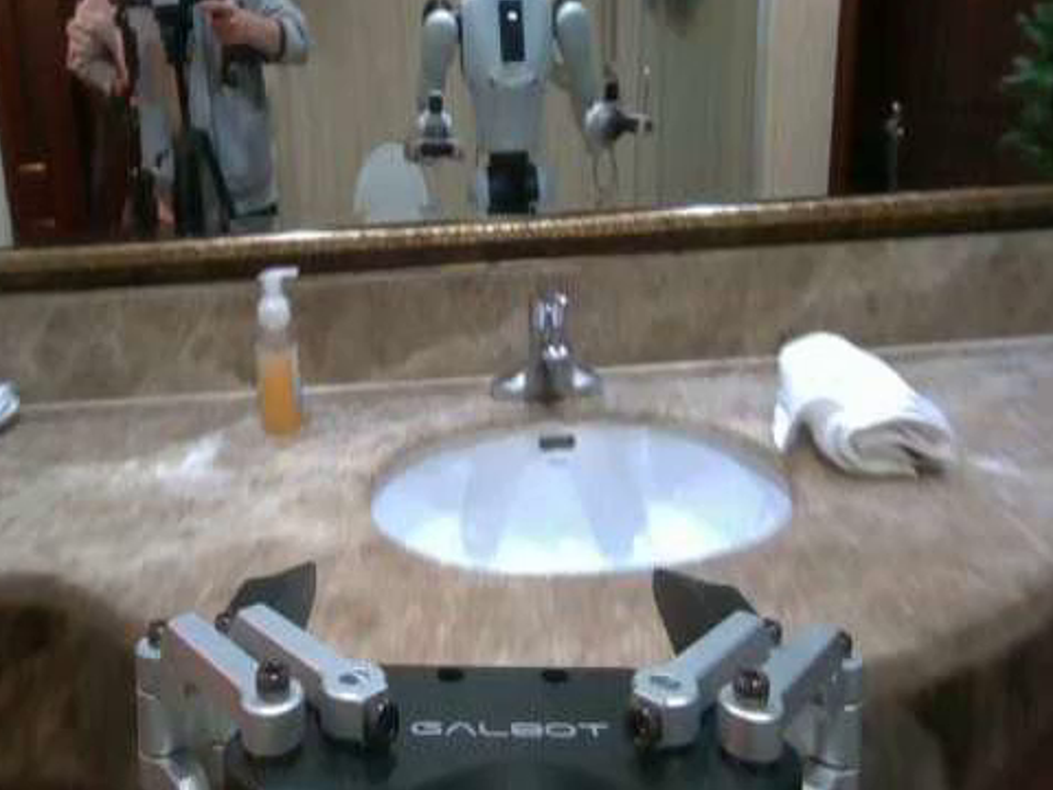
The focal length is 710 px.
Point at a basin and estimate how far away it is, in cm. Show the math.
Pixel: (584, 494)
Edges: (371, 498), (790, 498)
Span in the image = 790 - 371 = 419 px
True span: about 43.2 cm
Depth = focal length * true span / span in the image = 710 * 43.2 / 419 = 73.2 cm
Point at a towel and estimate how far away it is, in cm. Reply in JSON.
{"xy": [858, 404], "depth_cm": 71.3}
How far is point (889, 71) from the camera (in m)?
1.909
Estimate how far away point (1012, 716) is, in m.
0.658
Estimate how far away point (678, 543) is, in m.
0.650
